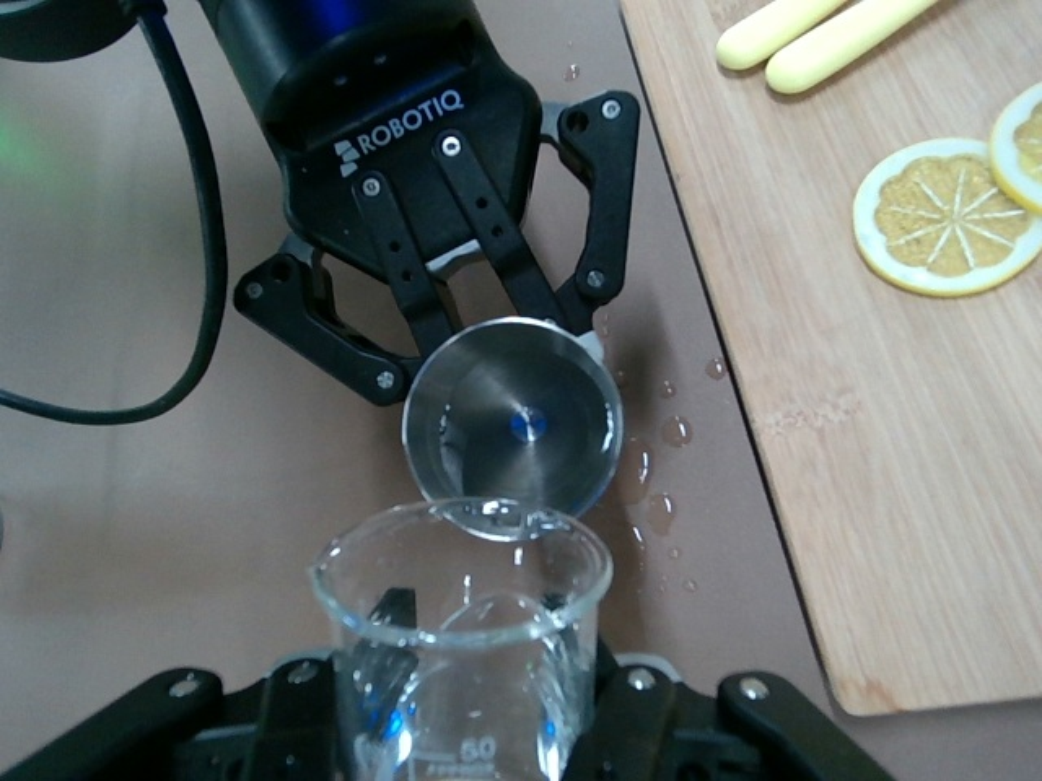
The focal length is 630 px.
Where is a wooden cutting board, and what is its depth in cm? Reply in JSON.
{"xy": [896, 407], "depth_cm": 20.4}
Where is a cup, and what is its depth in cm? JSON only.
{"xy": [458, 601], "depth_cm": 15.4}
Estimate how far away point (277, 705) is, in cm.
10.5
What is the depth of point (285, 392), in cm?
32.8
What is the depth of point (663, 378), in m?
0.253
